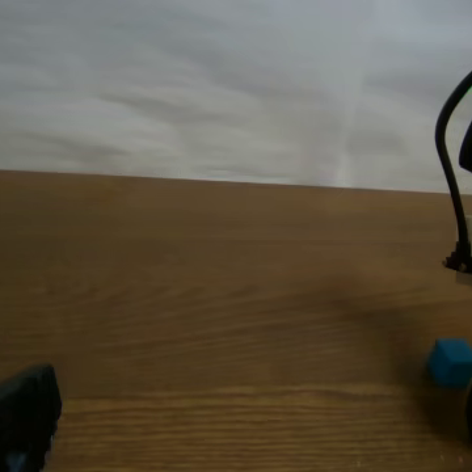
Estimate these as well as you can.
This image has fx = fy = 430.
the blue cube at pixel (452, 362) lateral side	Right
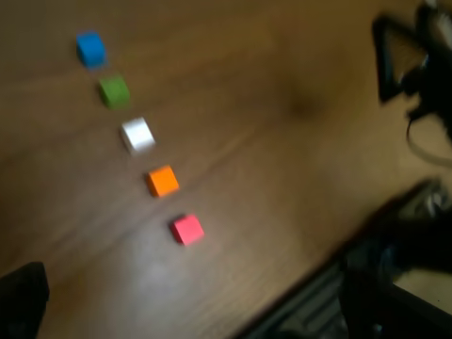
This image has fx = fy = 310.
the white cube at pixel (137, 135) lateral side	Left
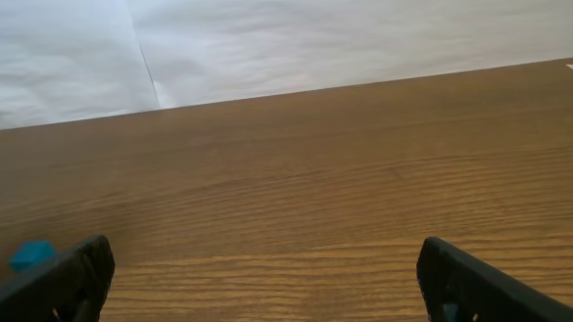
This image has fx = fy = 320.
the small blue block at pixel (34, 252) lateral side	Left
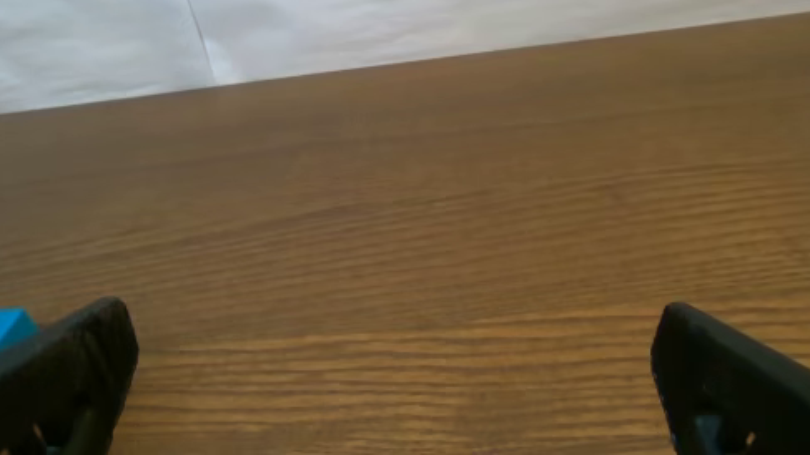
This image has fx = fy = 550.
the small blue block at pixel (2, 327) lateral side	Left
